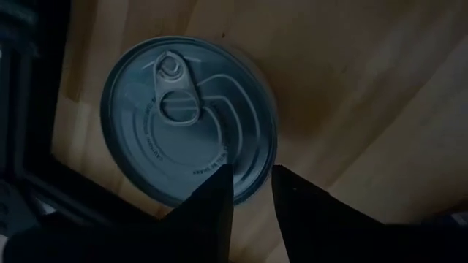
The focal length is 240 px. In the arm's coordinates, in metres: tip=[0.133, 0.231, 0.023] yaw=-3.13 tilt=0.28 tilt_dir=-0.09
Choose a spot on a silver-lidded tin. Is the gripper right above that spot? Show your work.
Silver-lidded tin: at (189, 109)
Spot straight below the gripper: (262, 162)
Error right in the picture ~ -0.039 m
Error up in the picture ~ 0.025 m
Picture right, in the arm's axes = (cos(yaw), sin(yaw)) = (cos(-3.13), sin(-3.13)) = (-1.000, -0.012)
Picture up, in the arm's axes = (-sin(yaw), cos(yaw)) = (0.012, -1.000)
Move = error right * picture right + error up * picture up = -0.039 * (-1.000, -0.012) + 0.025 * (0.012, -1.000) = (0.039, -0.025) m
New position = tip + move = (0.133, 0.231) + (0.039, -0.025) = (0.172, 0.206) m
Distance to move = sqrt(0.039**2 + (-0.025)**2) = 0.046 m
Lined up (within 0.02 m)? 0.046 >= 0.02, so no
